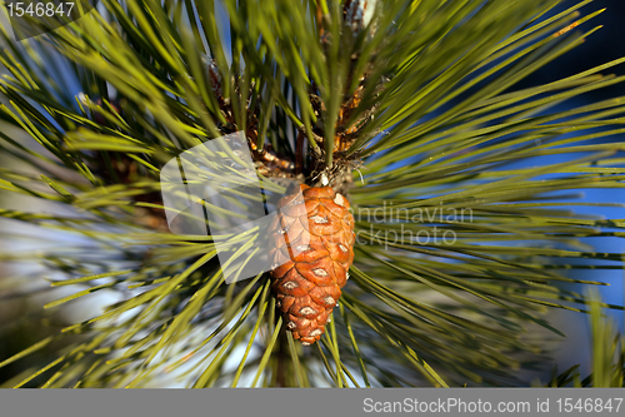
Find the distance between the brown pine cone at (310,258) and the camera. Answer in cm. Approx. 15.1 cm.
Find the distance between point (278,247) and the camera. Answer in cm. Approx. 15.2 cm.
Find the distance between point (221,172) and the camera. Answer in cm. Approx. 15.5 cm.
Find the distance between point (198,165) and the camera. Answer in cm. Approx. 15.4 cm.
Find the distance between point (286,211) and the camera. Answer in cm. Approx. 15.2 cm.
